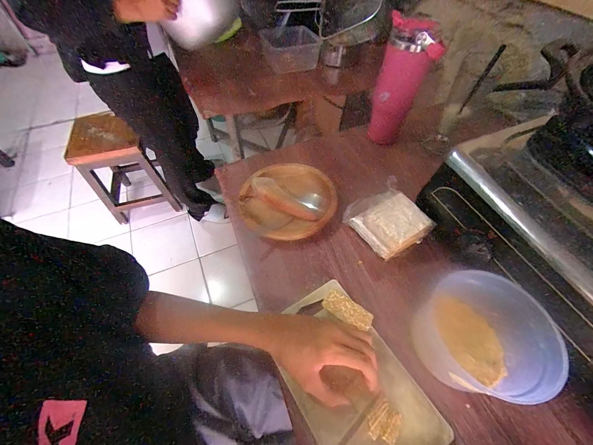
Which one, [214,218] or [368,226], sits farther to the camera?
[214,218]

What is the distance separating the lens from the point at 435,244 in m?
0.44

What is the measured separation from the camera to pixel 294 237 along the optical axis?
18.45 inches

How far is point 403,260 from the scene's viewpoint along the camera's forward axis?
452mm

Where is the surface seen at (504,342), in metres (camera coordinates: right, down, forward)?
(0.297, 0.171, 0.363)

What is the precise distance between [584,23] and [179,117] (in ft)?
3.77

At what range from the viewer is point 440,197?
1.391 ft

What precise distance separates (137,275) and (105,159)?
1.03 m

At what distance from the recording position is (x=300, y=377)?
0.33 meters

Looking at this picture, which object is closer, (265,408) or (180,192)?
(265,408)

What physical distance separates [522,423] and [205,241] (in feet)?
4.23

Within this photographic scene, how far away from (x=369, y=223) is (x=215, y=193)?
3.996 feet

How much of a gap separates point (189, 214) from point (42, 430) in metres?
1.29

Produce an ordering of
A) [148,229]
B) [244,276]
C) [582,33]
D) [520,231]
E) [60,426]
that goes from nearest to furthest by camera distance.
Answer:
1. [60,426]
2. [520,231]
3. [582,33]
4. [244,276]
5. [148,229]

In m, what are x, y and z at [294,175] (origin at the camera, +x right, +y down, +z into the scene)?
(-0.005, -0.105, 0.568)

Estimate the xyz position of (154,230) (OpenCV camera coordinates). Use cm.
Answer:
(-78.8, 4.3, 141.4)

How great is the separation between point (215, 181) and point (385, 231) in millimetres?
1210

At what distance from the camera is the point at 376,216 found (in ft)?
1.38

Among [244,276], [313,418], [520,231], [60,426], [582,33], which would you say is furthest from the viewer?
[244,276]

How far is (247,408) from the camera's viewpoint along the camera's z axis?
0.39 metres

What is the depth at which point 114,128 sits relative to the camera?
1.27 m

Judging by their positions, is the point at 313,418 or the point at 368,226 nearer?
the point at 313,418

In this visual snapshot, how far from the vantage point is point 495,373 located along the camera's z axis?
34.5 centimetres
